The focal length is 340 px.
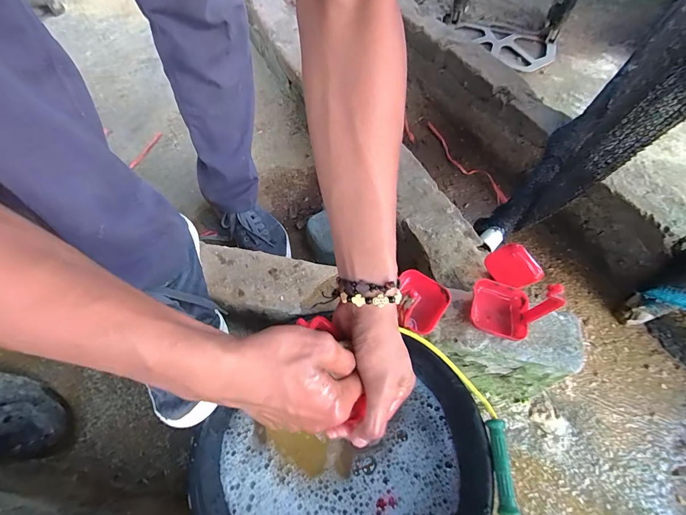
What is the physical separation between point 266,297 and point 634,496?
62.2cm

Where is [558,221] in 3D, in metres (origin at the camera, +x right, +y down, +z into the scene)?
(0.482, -0.079, 0.750)

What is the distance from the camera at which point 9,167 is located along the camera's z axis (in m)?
0.200

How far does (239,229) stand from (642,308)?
2.501ft

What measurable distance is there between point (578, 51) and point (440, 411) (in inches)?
56.97

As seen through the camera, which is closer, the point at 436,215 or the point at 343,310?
the point at 343,310

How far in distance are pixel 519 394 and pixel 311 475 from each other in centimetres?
32.9

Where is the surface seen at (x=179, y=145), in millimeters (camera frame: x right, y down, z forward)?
(-445, -306, 914)

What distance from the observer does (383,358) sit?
266 millimetres

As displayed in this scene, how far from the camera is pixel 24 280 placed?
17.7 cm

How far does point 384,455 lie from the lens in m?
0.370

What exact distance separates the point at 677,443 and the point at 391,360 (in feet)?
2.042

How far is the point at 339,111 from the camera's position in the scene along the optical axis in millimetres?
242

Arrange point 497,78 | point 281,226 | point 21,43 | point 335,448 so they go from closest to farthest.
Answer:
point 21,43
point 335,448
point 281,226
point 497,78

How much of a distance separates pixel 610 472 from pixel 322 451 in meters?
0.475

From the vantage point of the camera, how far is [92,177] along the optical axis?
0.245 m

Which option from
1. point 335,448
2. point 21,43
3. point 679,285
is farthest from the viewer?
point 679,285

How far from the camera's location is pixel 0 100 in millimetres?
190

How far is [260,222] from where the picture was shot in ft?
2.307

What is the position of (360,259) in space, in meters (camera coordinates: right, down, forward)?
(0.015, 0.002, 0.272)

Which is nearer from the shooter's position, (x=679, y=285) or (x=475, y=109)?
(x=679, y=285)

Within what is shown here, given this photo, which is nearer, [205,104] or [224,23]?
[224,23]

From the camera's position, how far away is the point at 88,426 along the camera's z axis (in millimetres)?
539
